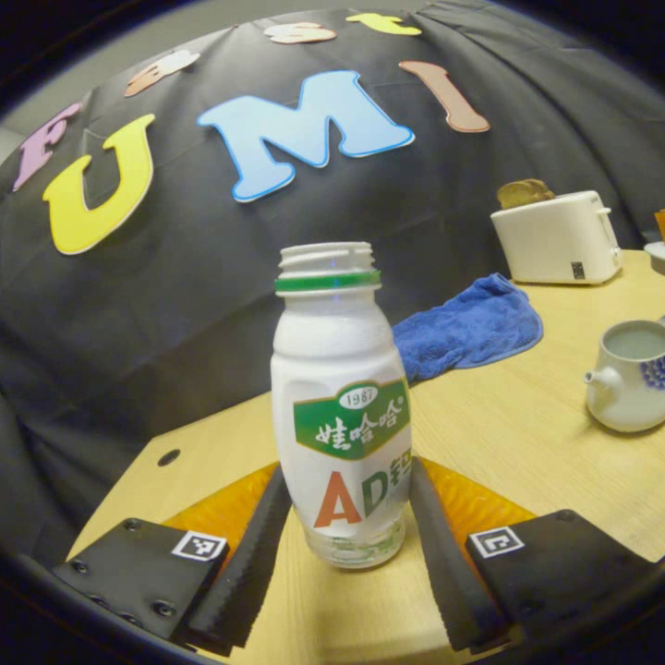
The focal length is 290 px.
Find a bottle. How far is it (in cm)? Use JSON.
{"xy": [338, 377], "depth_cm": 8.6}
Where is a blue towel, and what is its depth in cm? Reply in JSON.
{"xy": [482, 326], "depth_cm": 39.6}
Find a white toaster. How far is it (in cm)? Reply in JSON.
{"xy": [556, 234], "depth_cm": 34.0}
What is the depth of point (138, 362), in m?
0.48
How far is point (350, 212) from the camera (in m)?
0.44
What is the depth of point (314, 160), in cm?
39.9
